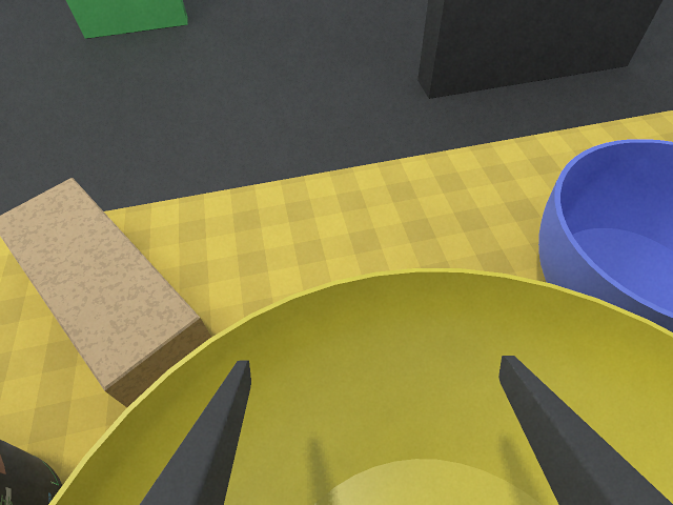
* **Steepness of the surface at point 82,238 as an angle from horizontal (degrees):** 0
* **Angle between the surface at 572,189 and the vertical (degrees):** 10
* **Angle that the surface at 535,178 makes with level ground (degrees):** 0
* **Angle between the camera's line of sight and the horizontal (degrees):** 53
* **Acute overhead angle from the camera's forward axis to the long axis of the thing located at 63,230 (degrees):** 43
